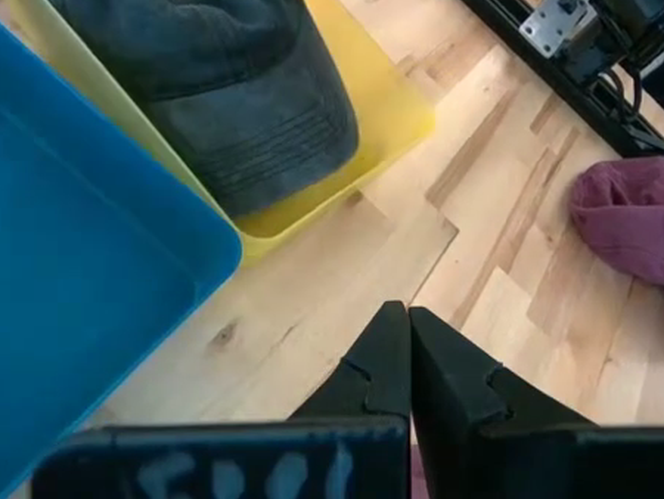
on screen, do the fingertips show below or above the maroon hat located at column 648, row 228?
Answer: below
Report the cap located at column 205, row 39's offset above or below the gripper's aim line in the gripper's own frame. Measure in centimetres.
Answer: up 7.4 cm
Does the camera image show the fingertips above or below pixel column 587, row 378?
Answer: above
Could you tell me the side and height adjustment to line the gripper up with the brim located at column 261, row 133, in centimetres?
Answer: left 8.0 cm, then up 1.7 cm
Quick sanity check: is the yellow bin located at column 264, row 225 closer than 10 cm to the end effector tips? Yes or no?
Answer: no
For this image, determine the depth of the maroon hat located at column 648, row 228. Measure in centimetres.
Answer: 43.5 cm
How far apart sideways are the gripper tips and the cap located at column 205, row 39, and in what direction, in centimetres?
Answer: left 11.0 cm
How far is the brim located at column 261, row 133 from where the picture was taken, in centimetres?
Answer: 31.0 cm
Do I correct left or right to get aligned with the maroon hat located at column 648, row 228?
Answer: right
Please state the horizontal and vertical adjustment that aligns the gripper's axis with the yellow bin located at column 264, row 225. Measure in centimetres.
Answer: left 8.7 cm, then down 5.1 cm
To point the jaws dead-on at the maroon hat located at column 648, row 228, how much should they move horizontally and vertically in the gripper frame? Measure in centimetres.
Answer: right 24.5 cm, then down 8.0 cm
